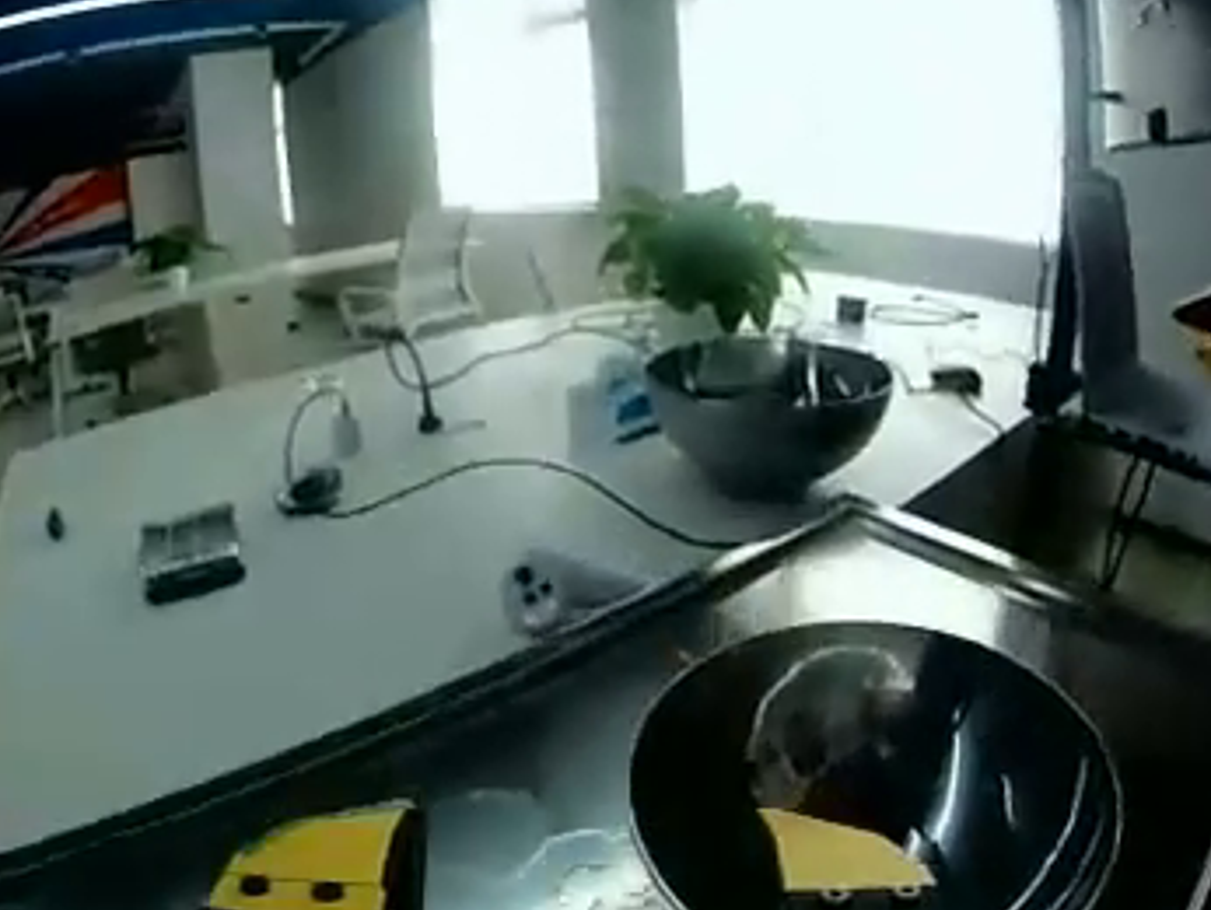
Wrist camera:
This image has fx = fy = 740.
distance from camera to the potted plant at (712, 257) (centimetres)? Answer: Around 113.4 centimetres
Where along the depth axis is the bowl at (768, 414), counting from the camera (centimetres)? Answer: Around 66.9 centimetres
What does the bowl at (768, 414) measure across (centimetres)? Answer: Around 22.9 centimetres
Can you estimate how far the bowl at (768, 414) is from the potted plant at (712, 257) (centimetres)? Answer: Around 55.7 centimetres
